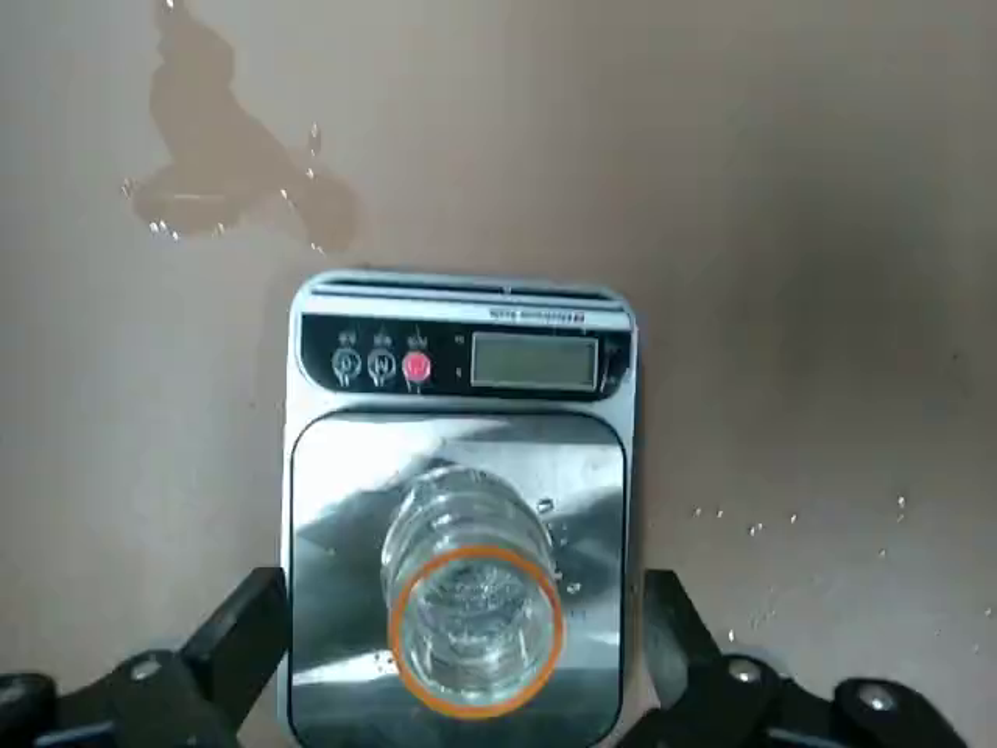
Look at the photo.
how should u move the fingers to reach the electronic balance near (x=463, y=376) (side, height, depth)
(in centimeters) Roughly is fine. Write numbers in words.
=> Left one centimetre, up four centimetres, forward eleven centimetres
